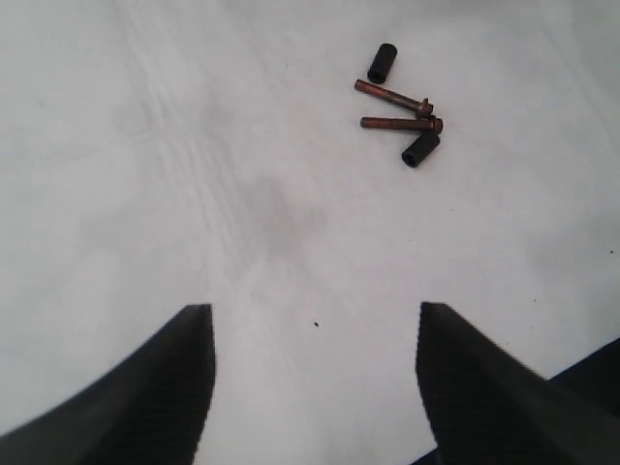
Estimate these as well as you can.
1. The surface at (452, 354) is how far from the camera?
9.6 centimeters
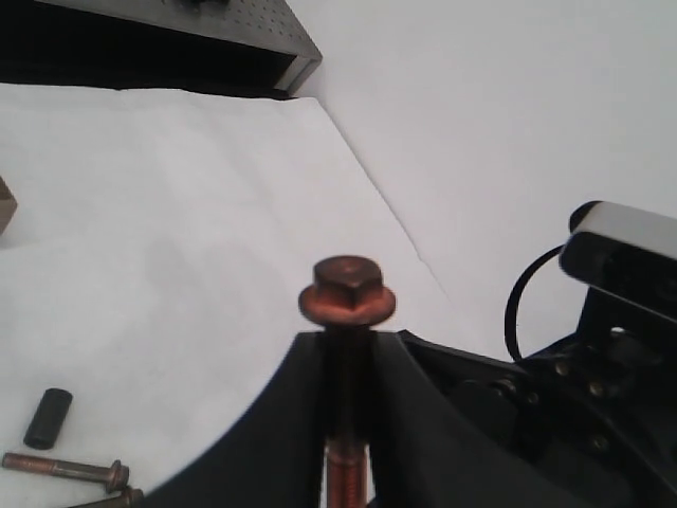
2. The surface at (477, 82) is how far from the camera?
68.0 centimeters
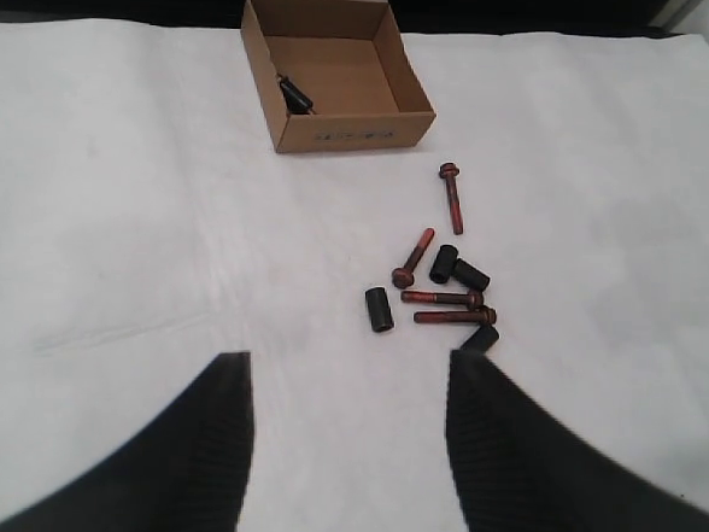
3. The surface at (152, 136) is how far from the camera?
49.6 centimeters
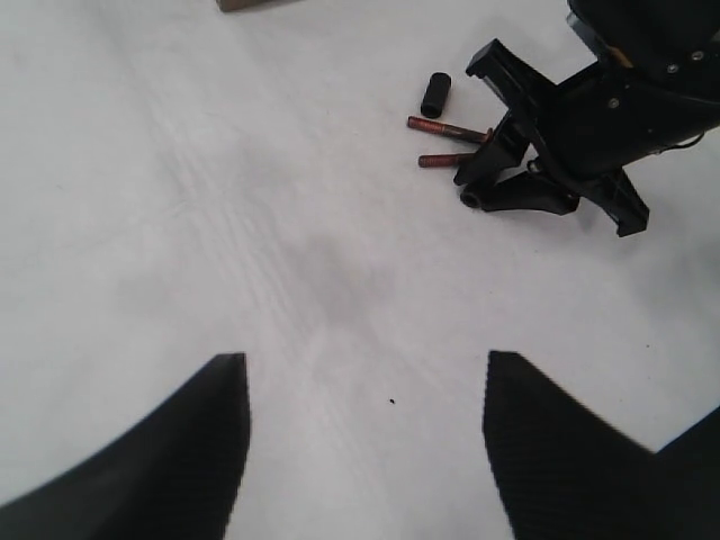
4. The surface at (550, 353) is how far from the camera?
39.0 centimeters
